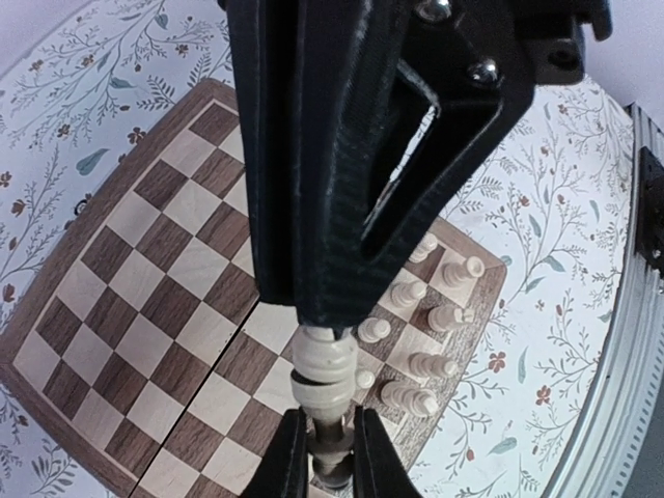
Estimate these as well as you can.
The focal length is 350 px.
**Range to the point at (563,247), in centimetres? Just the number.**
29.7

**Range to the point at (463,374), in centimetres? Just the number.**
22.2

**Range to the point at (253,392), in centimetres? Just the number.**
19.6

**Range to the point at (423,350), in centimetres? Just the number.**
22.2

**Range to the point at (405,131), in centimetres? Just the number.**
8.9

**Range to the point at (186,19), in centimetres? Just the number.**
30.4

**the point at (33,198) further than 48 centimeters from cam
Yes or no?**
No

